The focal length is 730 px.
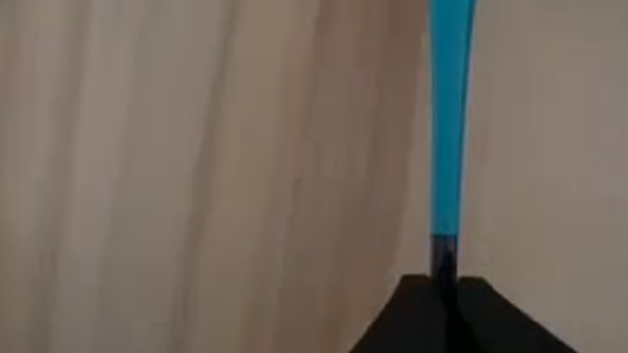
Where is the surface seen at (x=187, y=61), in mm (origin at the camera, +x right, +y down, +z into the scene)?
(-32, -29, 192)

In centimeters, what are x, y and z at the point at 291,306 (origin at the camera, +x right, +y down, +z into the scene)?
(-0.5, 3.2, 18.1)

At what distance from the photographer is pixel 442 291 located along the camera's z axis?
0.099 m

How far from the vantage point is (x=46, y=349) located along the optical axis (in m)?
0.191

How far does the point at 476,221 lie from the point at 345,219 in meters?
0.032

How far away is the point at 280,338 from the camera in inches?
7.13

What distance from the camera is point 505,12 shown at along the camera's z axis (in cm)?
17.9

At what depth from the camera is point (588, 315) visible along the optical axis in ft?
0.554

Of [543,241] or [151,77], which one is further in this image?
[151,77]

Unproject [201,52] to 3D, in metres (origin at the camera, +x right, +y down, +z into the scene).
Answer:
(-0.028, -0.032, 0.192)

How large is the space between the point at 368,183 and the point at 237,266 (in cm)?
3.9

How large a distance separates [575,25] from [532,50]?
12mm

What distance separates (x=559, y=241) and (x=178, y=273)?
0.310 ft

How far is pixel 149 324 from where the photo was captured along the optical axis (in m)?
0.187

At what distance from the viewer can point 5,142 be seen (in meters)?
0.198

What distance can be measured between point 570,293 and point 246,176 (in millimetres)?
85

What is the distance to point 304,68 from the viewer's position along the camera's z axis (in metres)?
0.187

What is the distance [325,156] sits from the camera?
183mm

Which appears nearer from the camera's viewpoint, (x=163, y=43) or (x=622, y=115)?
(x=622, y=115)

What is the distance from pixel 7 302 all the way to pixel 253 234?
0.216 ft
